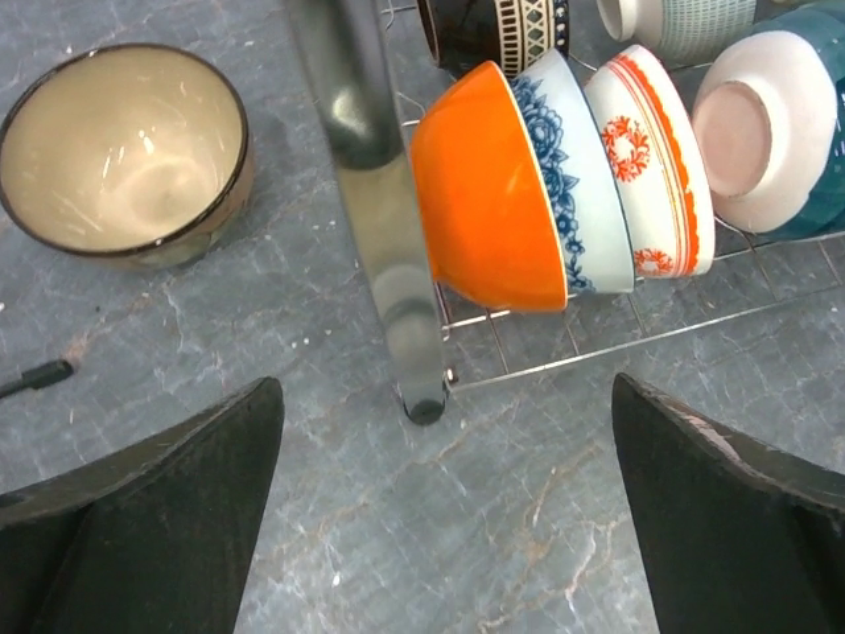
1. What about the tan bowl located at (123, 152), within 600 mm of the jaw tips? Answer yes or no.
Yes
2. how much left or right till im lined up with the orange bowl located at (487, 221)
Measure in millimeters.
16 mm to the right
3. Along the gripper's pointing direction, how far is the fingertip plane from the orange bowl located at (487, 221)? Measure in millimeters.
90 mm
